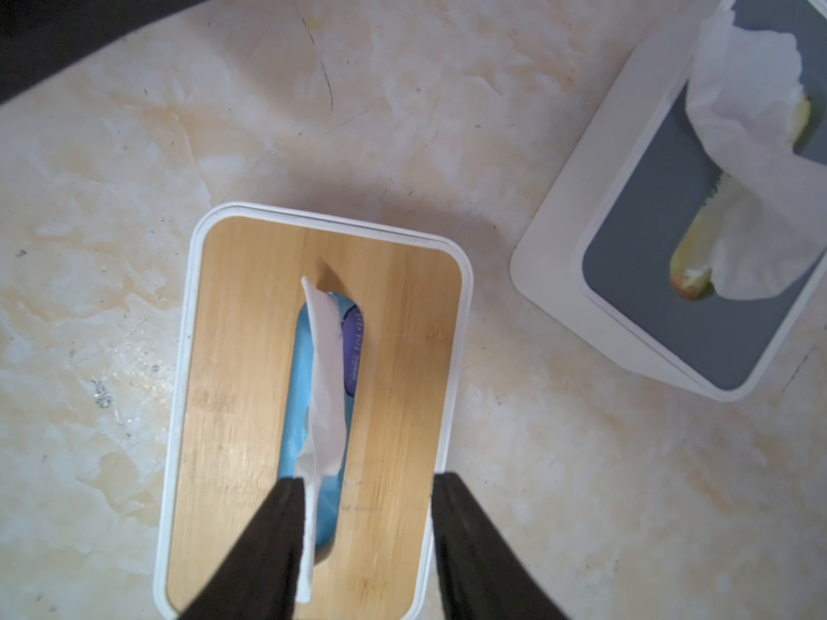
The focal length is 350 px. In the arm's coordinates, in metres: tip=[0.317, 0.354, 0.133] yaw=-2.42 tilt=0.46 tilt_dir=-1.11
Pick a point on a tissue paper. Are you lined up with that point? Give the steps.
Tissue paper: pixel (320, 459)
Spot straight below the gripper: (347, 426)
Error right in the picture ≈ -0.012 m
Error up in the picture ≈ -0.009 m
Picture right, in the arm's axes = (cos(yaw), sin(yaw)) = (cos(-2.42), sin(-2.42)) = (-0.751, -0.661)
Picture up, in the arm's axes = (-sin(yaw), cos(yaw)) = (0.661, -0.751)
Move = error right × picture right + error up × picture up = -0.012 × (-0.751, -0.661) + (-0.009) × (0.661, -0.751) = (0.003, 0.015) m
Goal = tip + move = (0.317, 0.354) + (0.003, 0.015) = (0.320, 0.369) m
Length of the move = √(0.003² + 0.015²) = 0.015 m
Lined up (within 0.02 m)? 0.015 < 0.02, so yes
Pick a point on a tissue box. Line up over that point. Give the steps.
Tissue box: pixel (634, 184)
Spot straight below the gripper: (347, 426)
Error right in the picture ≈ 0.134 m
Error up in the picture ≈ 0.104 m
Picture right, in the arm's axes = (cos(yaw), sin(yaw)) = (cos(-2.42), sin(-2.42)) = (-0.751, -0.661)
Picture up, in the arm's axes = (-sin(yaw), cos(yaw)) = (0.661, -0.751)
Move = error right × picture right + error up × picture up = 0.134 × (-0.751, -0.661) + 0.104 × (0.661, -0.751) = (-0.032, -0.167) m
Goal = tip + move = (0.317, 0.354) + (-0.032, -0.167) = (0.285, 0.187) m
Length of the move = √((-0.032)² + (-0.167)²) = 0.170 m
Lined up already (within 0.02 m)? 0.170 ≥ 0.02, so no
